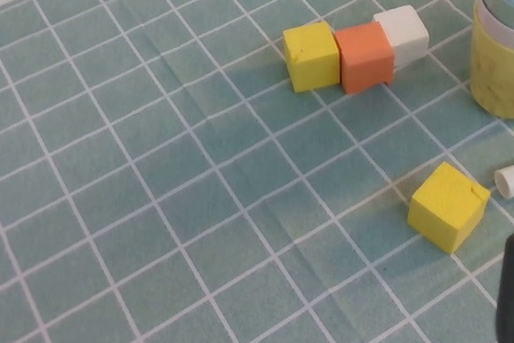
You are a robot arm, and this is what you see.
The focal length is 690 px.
If you pull the orange block at column 366, row 51 toward the centre of the photo, on which side of it are you, left or right?
left
If this photo were printed on thin paper and viewed from the front, which side would the orange block at column 366, row 51 be on, left or right?
right
